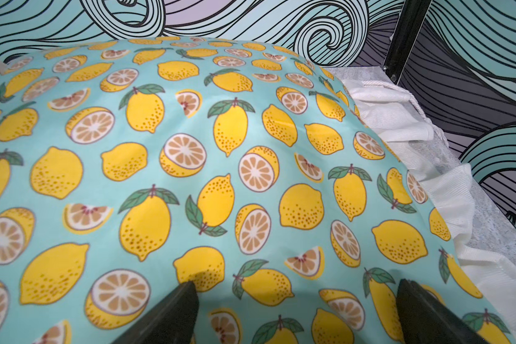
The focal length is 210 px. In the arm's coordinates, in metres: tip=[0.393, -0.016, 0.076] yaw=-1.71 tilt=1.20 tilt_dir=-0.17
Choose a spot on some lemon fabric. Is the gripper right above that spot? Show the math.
Lemon fabric: at (185, 158)
Spot straight below the gripper: (289, 294)
Error right in the picture ≈ -0.057 m
Error up in the picture ≈ 0.053 m
Picture right, in the arm's axes = (cos(yaw), sin(yaw)) = (cos(-1.71), sin(-1.71)) = (-0.139, -0.990)
Picture up, in the arm's axes = (-sin(yaw), cos(yaw)) = (0.990, -0.139)
Move = error right * picture right + error up * picture up = -0.057 * (-0.139, -0.990) + 0.053 * (0.990, -0.139) = (0.060, 0.049) m
Goal = tip + move = (0.393, -0.016) + (0.060, 0.049) = (0.453, 0.033) m
Length of the move = sqrt(0.060^2 + 0.049^2) = 0.077 m
Lined up (within 0.02 m)? 0.077 >= 0.02, so no
